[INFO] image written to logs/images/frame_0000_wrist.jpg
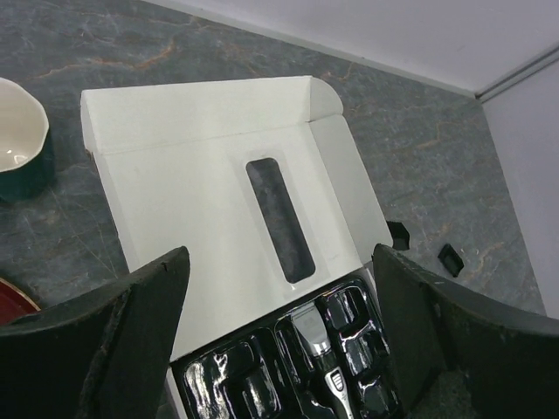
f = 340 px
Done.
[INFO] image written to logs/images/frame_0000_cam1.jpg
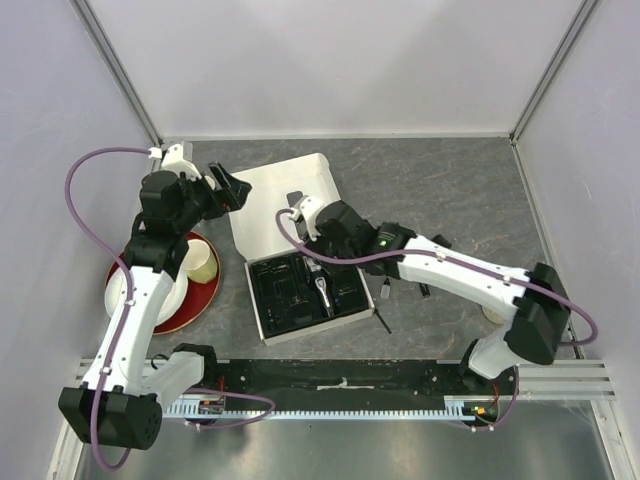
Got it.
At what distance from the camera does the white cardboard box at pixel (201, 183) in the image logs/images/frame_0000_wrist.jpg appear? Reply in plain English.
Depth: 37.0 centimetres.
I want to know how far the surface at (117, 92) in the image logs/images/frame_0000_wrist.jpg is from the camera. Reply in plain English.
Around 31.8 centimetres.
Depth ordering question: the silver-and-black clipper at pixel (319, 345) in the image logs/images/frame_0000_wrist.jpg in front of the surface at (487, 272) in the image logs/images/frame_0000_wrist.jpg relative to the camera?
Yep
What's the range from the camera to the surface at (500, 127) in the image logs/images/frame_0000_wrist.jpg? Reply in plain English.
84.6 centimetres or so.
